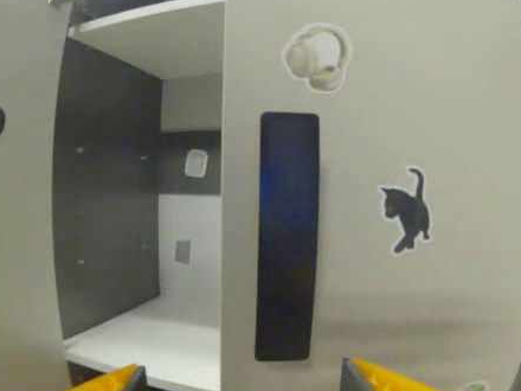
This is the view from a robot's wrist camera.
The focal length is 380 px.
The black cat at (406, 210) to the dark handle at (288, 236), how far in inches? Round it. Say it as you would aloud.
three inches
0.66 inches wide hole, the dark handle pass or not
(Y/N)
N
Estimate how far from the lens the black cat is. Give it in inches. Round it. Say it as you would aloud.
nine inches
